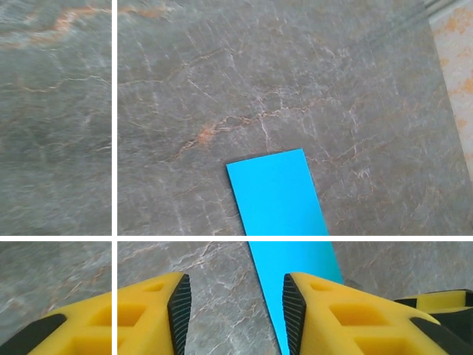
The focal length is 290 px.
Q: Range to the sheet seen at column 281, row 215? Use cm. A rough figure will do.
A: 25
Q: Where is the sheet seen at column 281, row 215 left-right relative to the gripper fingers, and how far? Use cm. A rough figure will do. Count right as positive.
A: +4
